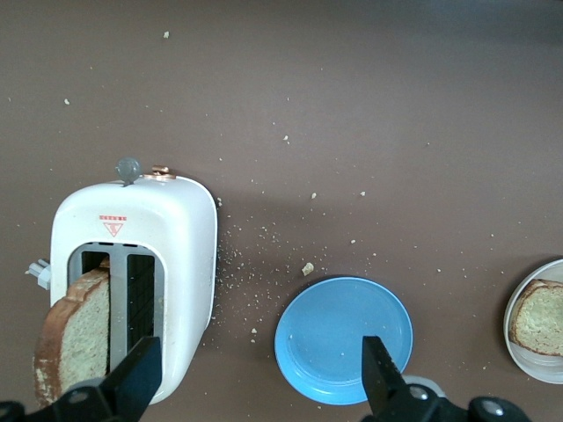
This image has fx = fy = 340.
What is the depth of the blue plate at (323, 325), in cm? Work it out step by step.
Actual size: about 19.6 cm
Opposite edges: (289, 381), (395, 297)
Size in pixels = sqrt((395 - 289)^2 + (381 - 297)^2) = 135 px
Depth = focal length * actual size / size in pixels = 340 * 19.6 / 135 = 49.4 cm
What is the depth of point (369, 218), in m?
0.481
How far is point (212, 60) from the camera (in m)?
0.438
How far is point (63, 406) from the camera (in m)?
0.099
